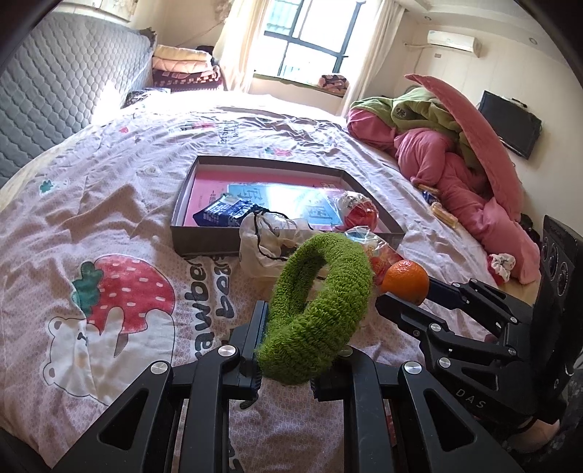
How far into the scene is point (348, 328), counting from the camera?
67 millimeters.
What's the camera depth reading for point (211, 381)?
60 millimeters.
Going by depth from the camera, is point (390, 229) the nearer one relative to point (272, 92)? Reply YES or NO.
YES.
